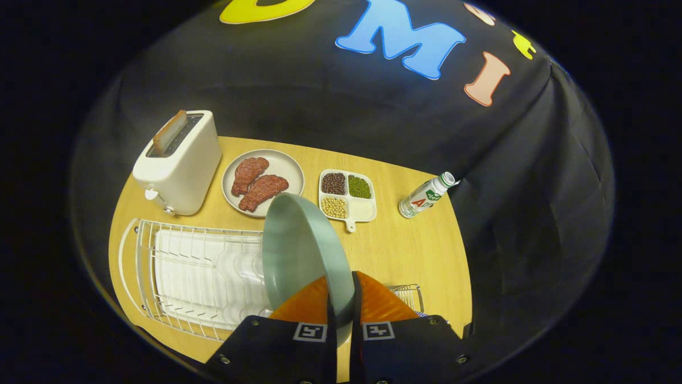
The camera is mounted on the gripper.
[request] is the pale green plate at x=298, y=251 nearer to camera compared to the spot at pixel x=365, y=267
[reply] yes
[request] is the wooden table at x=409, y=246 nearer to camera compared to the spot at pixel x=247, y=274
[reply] no
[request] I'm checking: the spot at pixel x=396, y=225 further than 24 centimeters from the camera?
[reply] yes
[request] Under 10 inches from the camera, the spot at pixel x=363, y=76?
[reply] no
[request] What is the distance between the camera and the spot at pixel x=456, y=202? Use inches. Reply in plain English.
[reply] In this image, the depth of the spot at pixel x=456, y=202 is roughly 35.8 inches.
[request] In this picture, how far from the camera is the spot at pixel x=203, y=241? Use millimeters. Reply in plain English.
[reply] The spot at pixel x=203, y=241 sits 301 millimeters from the camera.
